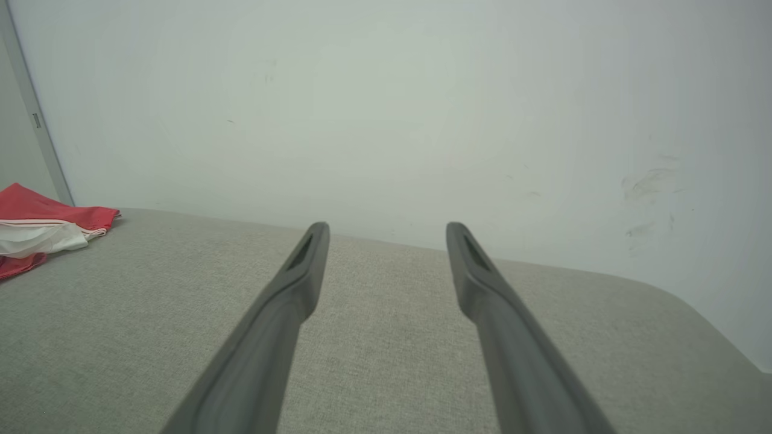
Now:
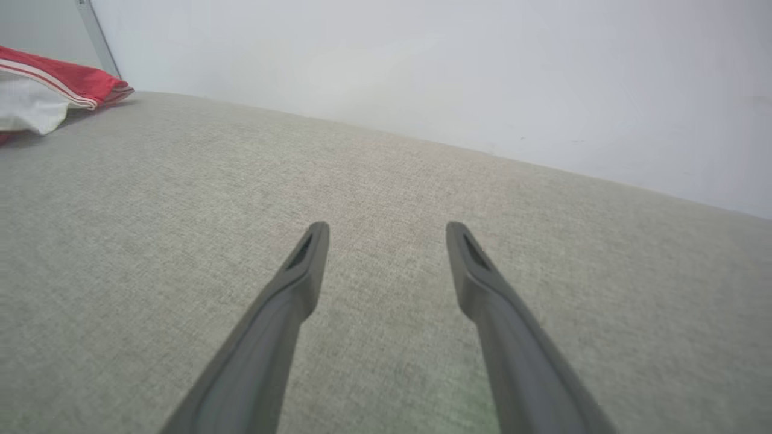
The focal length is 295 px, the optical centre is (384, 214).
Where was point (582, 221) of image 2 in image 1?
[422, 283]
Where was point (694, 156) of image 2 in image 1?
[510, 229]
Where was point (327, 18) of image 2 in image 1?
[269, 153]
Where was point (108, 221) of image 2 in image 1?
[155, 317]
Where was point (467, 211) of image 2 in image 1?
[363, 285]
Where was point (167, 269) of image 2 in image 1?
[206, 337]
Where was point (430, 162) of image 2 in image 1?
[345, 256]
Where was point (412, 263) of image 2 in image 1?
[334, 316]
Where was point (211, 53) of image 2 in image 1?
[168, 171]
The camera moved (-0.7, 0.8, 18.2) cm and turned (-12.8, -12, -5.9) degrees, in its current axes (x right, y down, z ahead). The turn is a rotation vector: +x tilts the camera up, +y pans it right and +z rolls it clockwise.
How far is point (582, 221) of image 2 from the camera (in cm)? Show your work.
Match in image 1: (422, 283)
Lens distortion: small
Corrected for the turn = (422, 283) rotated by (12.8, 12, 5.9) degrees = (481, 224)
Disparity in x = 481 - 582 = -101 px
Pixels from centre = 481 - 384 = 97 px
Depth = (focal length · move right - pixels from centre · move ahead) / disparity = (295 · (-0.7) - 97 · 18.2) / (-101) = (-206.5 - 1765.4) / (-101) = -1971.9 / (-101) = 19.5 cm
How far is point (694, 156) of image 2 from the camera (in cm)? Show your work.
Match in image 1: (510, 229)
Lens distortion: too large to triangulate
Depth ≈ 34.7 cm
